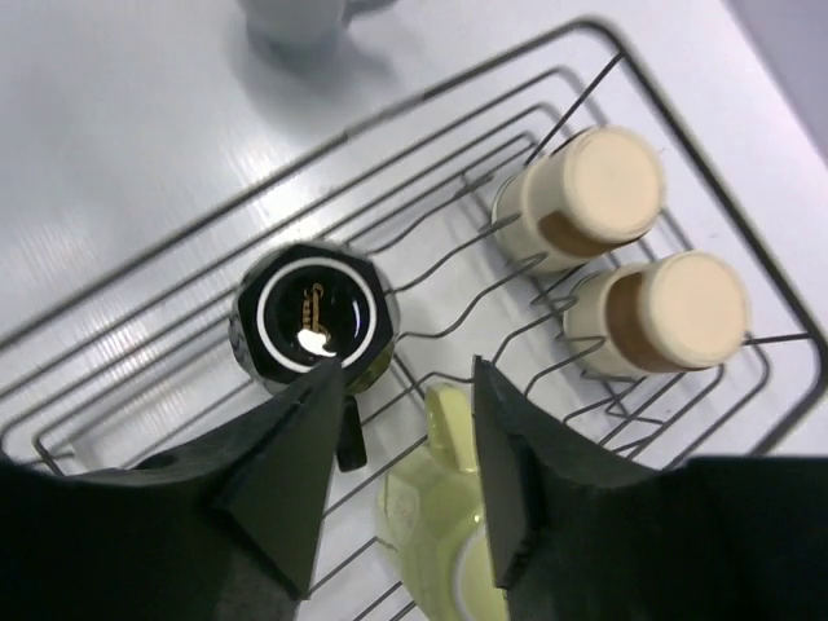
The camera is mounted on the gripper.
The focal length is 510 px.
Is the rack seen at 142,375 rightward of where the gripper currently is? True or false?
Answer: false
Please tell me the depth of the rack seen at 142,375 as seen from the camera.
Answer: ~31.0 cm
